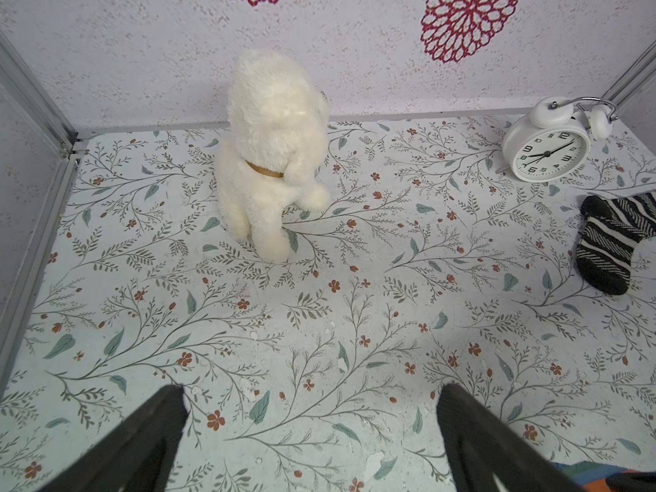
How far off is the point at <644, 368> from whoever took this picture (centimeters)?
37.6
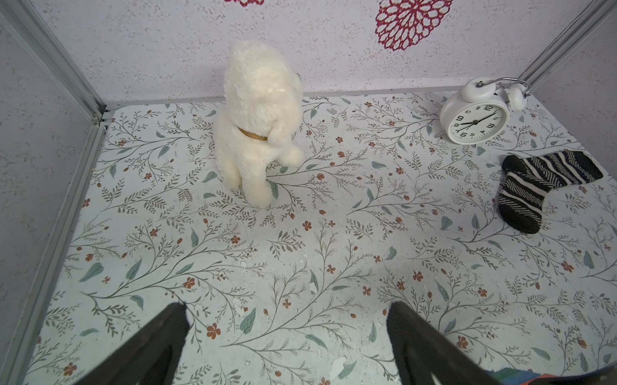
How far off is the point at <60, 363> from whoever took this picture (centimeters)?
25.4
